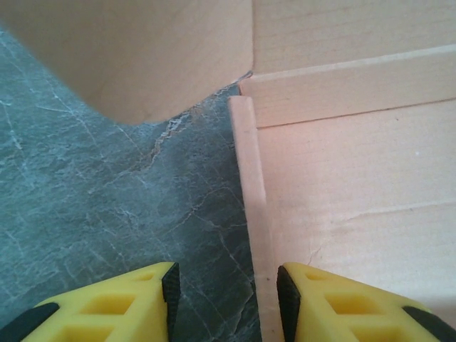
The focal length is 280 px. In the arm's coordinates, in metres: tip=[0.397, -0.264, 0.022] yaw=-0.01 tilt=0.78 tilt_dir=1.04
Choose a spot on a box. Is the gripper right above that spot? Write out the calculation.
Box: at (356, 177)
Where the gripper would land: (217, 271)
Gap right in the image: about 0.062 m
Gap up in the image: about 0.037 m
Image right, in the arm's axes = (cos(yaw), sin(yaw)) = (cos(-0.01), sin(-0.01)) = (1.000, -0.010)
Image up, in the arm's axes = (-sin(yaw), cos(yaw)) = (0.010, 1.000)
Move = gap right * image right + gap up * image up = 0.062 * (1.000, -0.010) + 0.037 * (0.010, 1.000) = (0.062, 0.036) m
Goal = tip + move = (0.397, -0.264) + (0.062, 0.036) = (0.459, -0.228) m
Distance to move = sqrt(0.062^2 + 0.036^2) = 0.072 m
Lined up (within 0.02 m)? 0.072 >= 0.02, so no
